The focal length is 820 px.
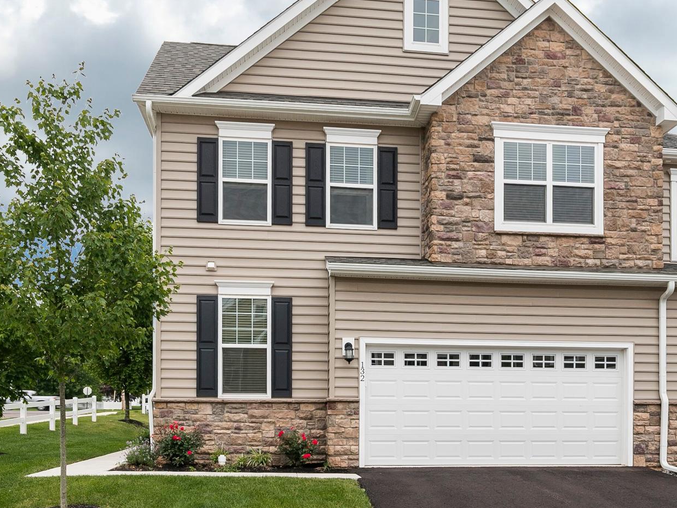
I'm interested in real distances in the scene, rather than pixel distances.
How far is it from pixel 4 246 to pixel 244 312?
580 centimetres

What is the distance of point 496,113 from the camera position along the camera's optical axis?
47.6 feet

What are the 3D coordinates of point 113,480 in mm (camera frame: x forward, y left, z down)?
(11874, 3154, 3164)

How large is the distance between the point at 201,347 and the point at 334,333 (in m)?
2.40

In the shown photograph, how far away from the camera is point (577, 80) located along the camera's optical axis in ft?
48.2

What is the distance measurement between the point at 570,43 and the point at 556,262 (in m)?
4.05

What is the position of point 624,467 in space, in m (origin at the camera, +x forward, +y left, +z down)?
(14.17, -4.95, 3.69)

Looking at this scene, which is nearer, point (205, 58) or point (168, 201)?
point (168, 201)

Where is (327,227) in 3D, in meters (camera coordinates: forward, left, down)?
(14.89, 0.19, -0.49)

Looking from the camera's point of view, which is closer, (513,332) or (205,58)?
(513,332)

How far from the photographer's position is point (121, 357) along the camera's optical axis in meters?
20.7

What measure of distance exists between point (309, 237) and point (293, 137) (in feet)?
6.06

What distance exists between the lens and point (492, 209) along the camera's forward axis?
14.4m

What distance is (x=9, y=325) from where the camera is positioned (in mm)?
9339

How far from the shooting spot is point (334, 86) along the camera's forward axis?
15.4 metres

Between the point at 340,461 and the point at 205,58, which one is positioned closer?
the point at 340,461

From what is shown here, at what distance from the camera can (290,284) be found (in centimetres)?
1475

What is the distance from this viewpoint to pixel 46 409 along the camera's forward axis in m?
39.5

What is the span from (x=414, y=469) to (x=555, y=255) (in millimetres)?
4468

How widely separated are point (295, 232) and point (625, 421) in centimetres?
670

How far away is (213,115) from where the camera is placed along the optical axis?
580 inches
